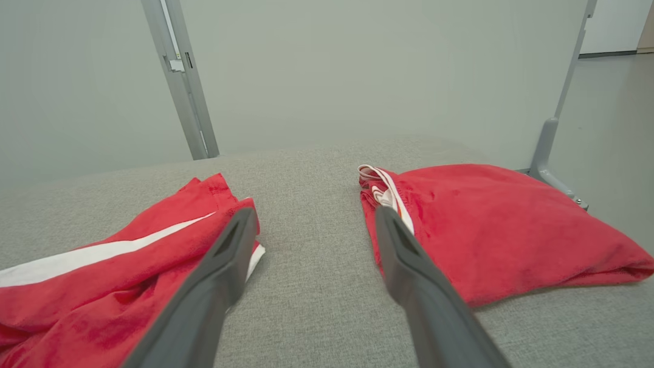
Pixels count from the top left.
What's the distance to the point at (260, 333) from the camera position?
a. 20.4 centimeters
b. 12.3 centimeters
a. 20.4 centimeters
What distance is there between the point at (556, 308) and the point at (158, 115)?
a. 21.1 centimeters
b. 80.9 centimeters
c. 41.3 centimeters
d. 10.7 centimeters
b. 80.9 centimeters
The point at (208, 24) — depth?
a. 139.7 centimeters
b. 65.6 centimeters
b. 65.6 centimeters
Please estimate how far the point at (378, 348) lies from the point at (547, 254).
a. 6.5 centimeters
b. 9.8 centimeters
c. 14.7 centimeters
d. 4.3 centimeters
c. 14.7 centimeters
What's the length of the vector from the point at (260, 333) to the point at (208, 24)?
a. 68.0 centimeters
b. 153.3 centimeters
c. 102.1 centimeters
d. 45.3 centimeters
a. 68.0 centimeters
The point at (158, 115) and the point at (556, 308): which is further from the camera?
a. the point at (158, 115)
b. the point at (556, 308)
a. the point at (158, 115)
